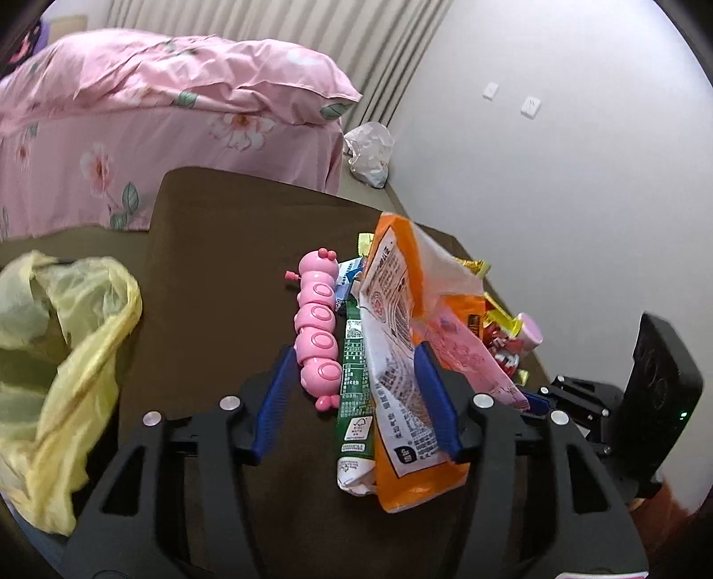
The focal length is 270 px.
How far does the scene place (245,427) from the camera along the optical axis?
68 mm

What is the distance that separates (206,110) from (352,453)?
0.48 metres

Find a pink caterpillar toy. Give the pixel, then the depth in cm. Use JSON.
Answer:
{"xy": [319, 329], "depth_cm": 20.2}

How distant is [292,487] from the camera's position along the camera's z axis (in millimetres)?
129

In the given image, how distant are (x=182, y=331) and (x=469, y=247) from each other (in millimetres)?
1145

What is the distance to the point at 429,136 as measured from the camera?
144.9 cm

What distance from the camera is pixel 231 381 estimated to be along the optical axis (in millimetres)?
161

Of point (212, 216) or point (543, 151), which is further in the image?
point (543, 151)

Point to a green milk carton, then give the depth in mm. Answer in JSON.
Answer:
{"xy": [354, 401], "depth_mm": 155}

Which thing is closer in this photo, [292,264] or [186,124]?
[292,264]

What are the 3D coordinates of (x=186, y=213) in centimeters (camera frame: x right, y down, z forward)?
(-17.8, -7.6, 24.6)

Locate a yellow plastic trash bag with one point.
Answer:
(58, 356)

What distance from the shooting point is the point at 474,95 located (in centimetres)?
107.0

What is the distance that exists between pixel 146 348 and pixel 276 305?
0.373ft

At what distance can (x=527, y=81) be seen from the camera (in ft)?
2.43

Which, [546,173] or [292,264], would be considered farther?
[546,173]

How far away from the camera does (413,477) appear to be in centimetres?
9.5

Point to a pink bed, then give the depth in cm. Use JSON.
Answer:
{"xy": [156, 120], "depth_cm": 30.6}

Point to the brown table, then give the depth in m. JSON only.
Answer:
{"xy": [214, 267], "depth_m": 0.219}

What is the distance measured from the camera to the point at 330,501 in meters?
0.13

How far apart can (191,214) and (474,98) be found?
145.4 cm

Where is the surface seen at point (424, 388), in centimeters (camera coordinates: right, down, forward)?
(2.7, 3.9, 9.4)
